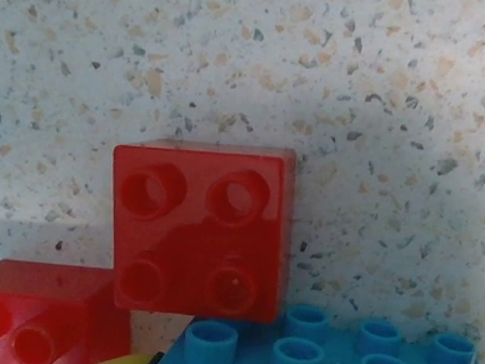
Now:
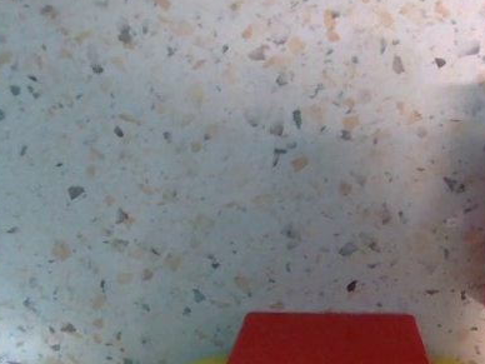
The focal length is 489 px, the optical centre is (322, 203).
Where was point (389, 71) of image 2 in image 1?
[60, 74]
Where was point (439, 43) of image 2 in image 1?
[92, 49]
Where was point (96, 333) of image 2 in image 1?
out of view
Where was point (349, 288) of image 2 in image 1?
[57, 247]
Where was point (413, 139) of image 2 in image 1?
[85, 126]
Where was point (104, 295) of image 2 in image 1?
out of view
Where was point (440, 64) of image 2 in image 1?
[96, 66]
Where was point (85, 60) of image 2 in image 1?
out of view
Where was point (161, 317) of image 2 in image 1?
out of view
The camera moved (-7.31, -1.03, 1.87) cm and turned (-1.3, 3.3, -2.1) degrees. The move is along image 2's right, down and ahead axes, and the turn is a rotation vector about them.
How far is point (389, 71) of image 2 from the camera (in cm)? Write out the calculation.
In image 1: (60, 74)
Lens distortion: small
Corrected for the turn = (60, 74) rotated by (1.3, -3.3, 2.1) degrees = (26, 47)
Shift in x = 26 − 389 = -363 px
Pixels from centre = 26 − 322 = -296 px
Depth = (focal length × move right − pixels from centre × move ahead) / shift = (489 × (-7.31) − (-296) × 1.87) / (-363) = (-3574.59 − (-553.52)) / (-363) = -3021.07 / (-363) = 8.3 cm
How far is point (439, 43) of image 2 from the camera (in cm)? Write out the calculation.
In image 1: (92, 49)
Lens distortion: small
Corrected for the turn = (92, 49) rotated by (1.3, -3.3, 2.1) degrees = (61, 23)
Shift in x = 61 − 439 = -378 px
Pixels from centre = 61 − 322 = -261 px
Depth = (focal length × move right − pixels from centre × move ahead) / shift = (489 × (-7.31) − (-261) × 1.87) / (-378) = (-3574.59 − (-488.07)) / (-378) = -3086.52 / (-378) = 8.2 cm
